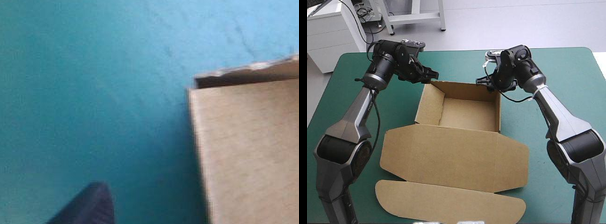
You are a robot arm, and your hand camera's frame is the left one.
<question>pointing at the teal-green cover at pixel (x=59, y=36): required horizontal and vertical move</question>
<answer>The sideways and vertical offset from the gripper's axis to the teal-green cover at pixel (x=59, y=36) is 95 mm to the left and 6 mm up.</answer>
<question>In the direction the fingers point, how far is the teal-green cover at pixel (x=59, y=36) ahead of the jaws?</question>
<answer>The approach-axis offset between the TCP and the teal-green cover at pixel (x=59, y=36) is 178 mm.</answer>
